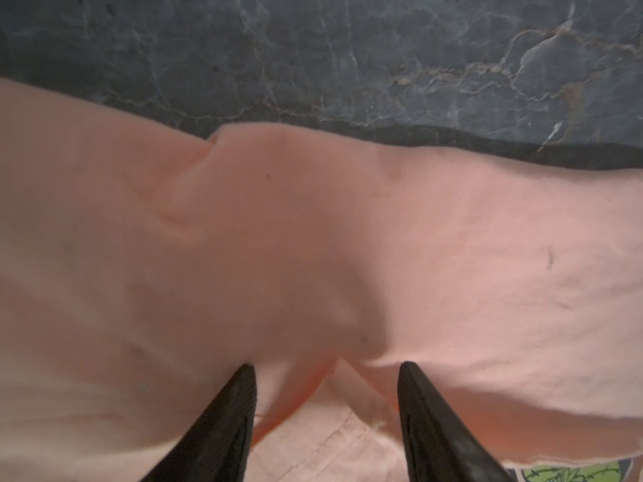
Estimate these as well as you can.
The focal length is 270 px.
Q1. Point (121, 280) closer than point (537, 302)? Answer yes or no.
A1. Yes

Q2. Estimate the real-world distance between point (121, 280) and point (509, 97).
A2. It comes to 6.4 in.

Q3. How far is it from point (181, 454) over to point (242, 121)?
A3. Approximately 3.5 in.

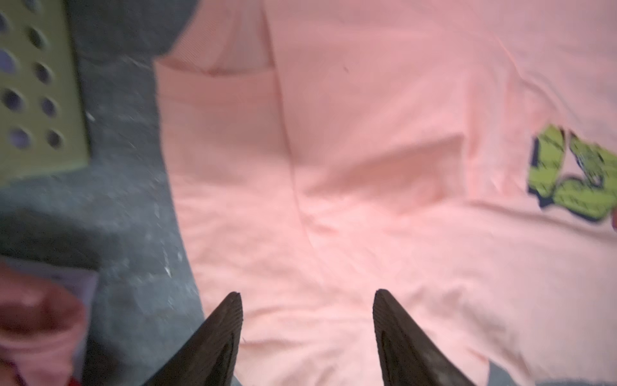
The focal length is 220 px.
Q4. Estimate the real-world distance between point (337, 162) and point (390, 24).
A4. It comes to 3.7 in.

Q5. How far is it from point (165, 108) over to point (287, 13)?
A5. Approximately 3.8 in.

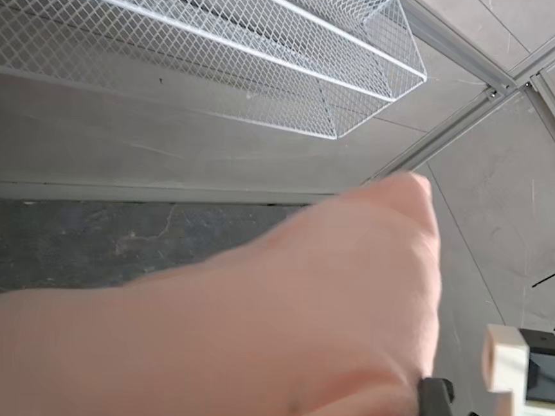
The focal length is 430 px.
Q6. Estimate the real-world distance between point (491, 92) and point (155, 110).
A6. It comes to 22.7 in.

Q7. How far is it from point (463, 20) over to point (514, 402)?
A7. Approximately 19.7 in.

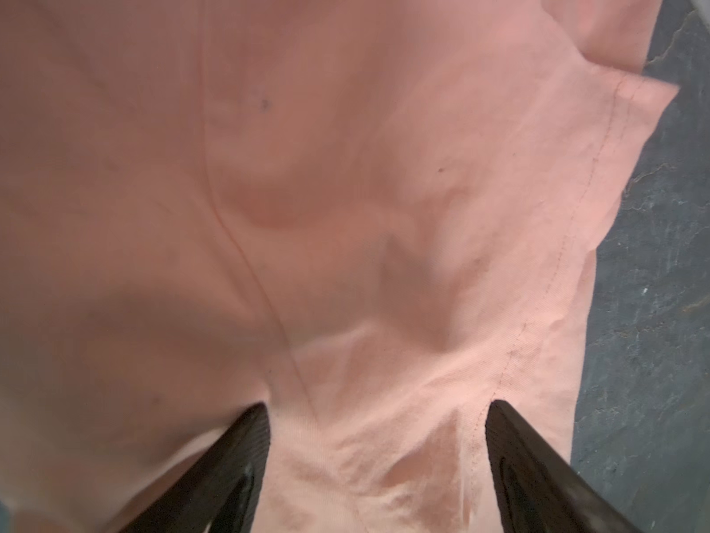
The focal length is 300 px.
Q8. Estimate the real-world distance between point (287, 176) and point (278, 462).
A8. It comes to 3.6 in.

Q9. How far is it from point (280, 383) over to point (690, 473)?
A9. Approximately 20.1 in.

